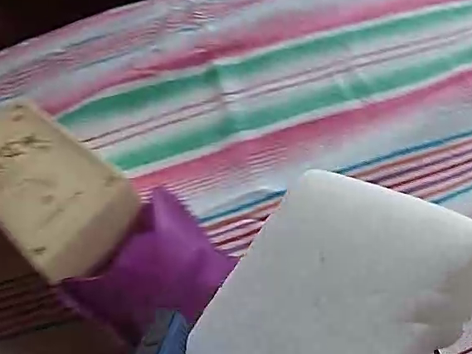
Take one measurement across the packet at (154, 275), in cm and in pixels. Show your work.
True size ≈ 5.5 cm
Edge pixels: (105, 325), (203, 226)
Apparent size = sqrt((203 - 105)^2 + (325 - 226)^2) = 139 px
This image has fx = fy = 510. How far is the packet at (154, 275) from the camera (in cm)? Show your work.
Distance = focal length * true size / apparent size = 510 * 5.5 / 139 = 20.2 cm
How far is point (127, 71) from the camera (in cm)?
30.8
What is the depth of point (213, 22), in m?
0.326
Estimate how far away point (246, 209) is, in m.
0.237
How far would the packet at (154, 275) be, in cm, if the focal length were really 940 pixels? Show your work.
Distance = focal length * true size / apparent size = 940 * 5.5 / 139 = 37.2 cm
